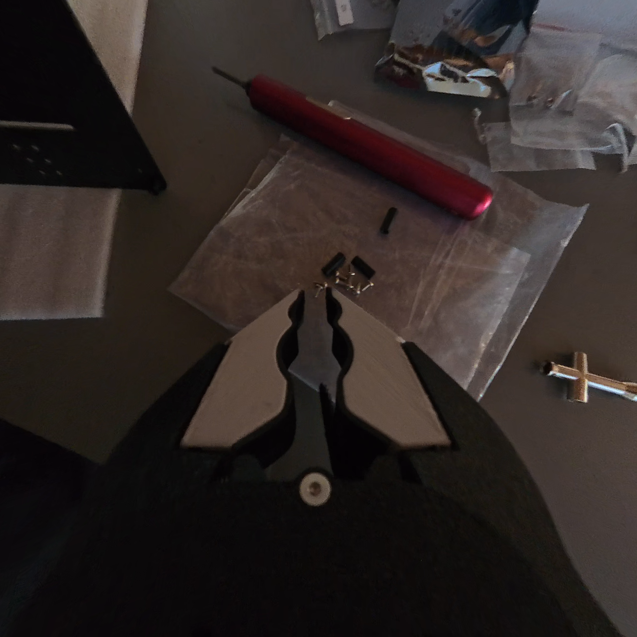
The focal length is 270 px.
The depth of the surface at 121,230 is 0.171 m.
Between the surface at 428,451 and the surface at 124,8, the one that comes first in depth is the surface at 428,451.
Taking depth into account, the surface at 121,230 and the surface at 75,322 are 0.063 m apart.
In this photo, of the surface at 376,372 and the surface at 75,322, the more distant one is the surface at 75,322.
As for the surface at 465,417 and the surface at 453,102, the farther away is the surface at 453,102.
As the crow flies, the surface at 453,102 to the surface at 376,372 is 0.204 m.
